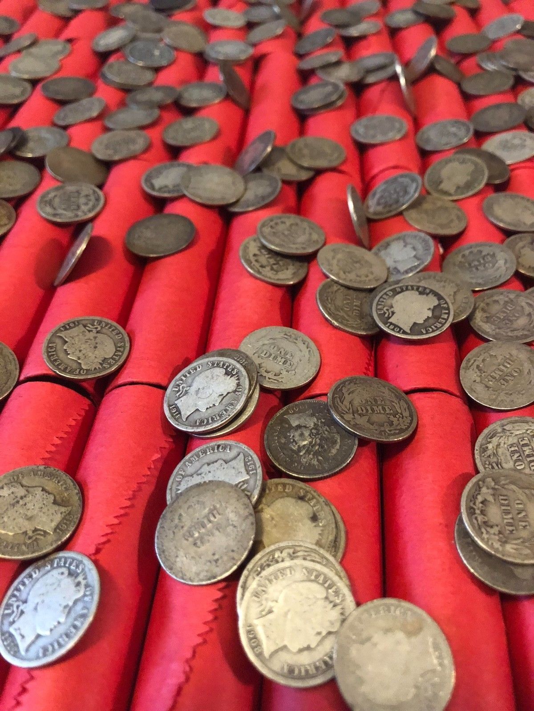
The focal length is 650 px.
### From this vantage point, how far off is the tarnished silver coin located at column 286, row 622 in metres?
0.095 m

### How wide does the silver coin located at column 205, row 533 measure in metres?
0.017 m

### Grasp planning: width of the tarnished silver coin located at column 286, row 622 in metres?
0.018 m

### Roughly how far is the silver coin located at column 205, row 533 from the tarnished silver coin located at column 286, row 622 in the actual scene in metres?
0.018 m

### Depth estimate for the silver coin located at column 205, row 533, please. Use metres.
0.102 m

